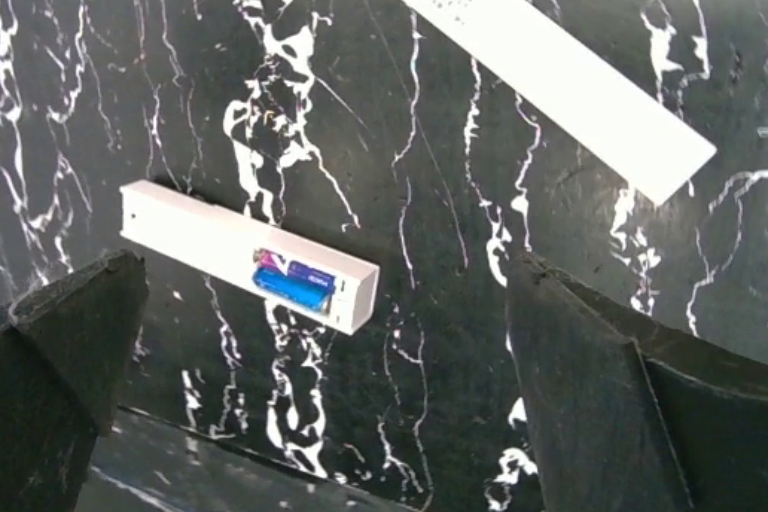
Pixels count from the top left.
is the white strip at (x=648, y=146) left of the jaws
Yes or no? no
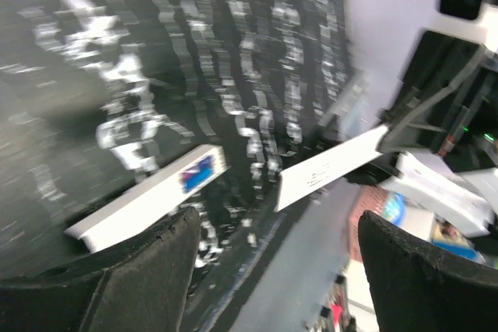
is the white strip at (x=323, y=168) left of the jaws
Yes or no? no
